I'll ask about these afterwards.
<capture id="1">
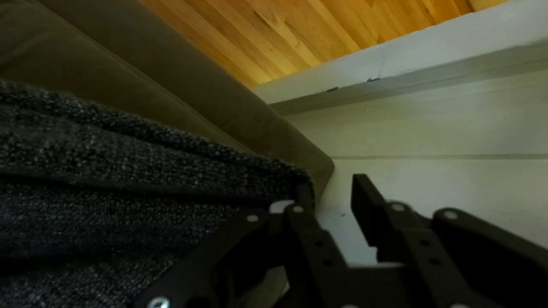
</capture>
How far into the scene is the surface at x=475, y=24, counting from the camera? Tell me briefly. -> Close to 0.379m.
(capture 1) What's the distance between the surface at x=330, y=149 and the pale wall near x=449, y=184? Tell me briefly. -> Around 0.197m.
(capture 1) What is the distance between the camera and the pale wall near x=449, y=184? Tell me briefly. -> Somewhere near 0.328m.
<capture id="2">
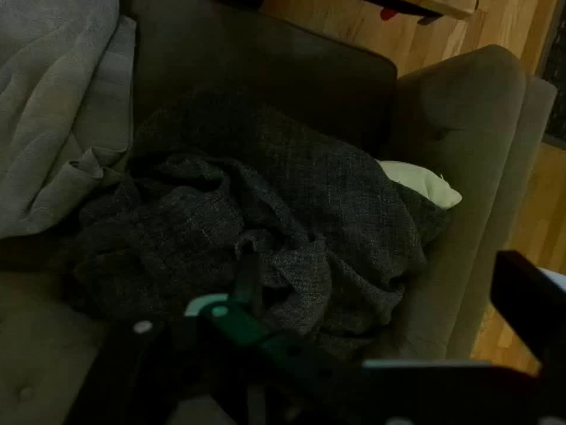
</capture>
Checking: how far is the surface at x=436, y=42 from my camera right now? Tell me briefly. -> 1.372m or so.
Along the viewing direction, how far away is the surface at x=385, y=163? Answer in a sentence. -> The depth is 0.651m.
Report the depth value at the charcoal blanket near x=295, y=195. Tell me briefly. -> About 0.620m.
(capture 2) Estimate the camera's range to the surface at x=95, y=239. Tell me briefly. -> Around 0.636m.
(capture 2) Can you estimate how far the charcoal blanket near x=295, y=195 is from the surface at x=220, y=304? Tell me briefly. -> Around 0.504m.
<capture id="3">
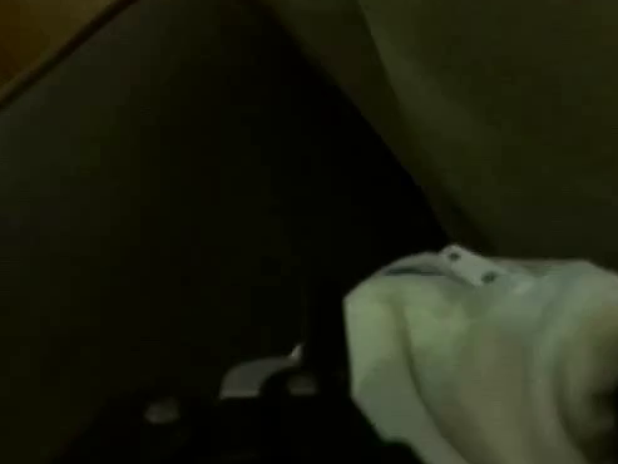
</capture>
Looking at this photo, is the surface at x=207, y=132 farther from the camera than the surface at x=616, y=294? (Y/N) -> Y
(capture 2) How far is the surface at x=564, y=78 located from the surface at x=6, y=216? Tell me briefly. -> Straight line: 1.739m.
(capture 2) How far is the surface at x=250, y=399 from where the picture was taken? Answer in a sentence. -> It's roughly 0.099m from the lens.
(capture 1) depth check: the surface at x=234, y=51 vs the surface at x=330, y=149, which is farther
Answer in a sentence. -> The surface at x=234, y=51 is deeper.
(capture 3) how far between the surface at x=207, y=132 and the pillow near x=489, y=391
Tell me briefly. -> Best guess: 0.315m.
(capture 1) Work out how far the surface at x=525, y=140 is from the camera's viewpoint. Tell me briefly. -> 0.298m.
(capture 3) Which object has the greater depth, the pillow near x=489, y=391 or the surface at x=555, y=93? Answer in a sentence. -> It would be the surface at x=555, y=93.
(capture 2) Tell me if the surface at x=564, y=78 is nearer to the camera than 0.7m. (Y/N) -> N
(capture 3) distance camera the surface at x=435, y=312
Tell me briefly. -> Roughly 0.173m.
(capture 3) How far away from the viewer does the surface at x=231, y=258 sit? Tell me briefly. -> Looks like 0.440m.
